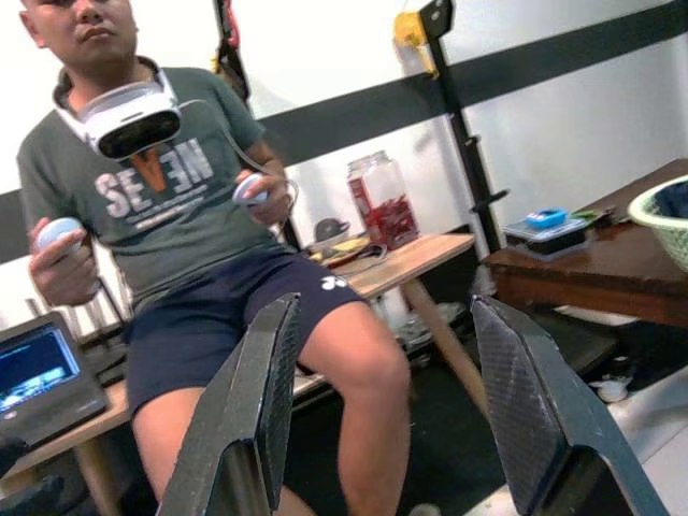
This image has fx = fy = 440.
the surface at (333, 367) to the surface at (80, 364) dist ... 50.8 centimeters.
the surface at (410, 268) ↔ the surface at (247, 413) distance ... 83.5 centimeters.
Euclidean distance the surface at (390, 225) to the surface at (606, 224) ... 45.3 centimeters.
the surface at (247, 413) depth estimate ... 7.1 centimeters.
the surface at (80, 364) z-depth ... 81.0 centimeters.
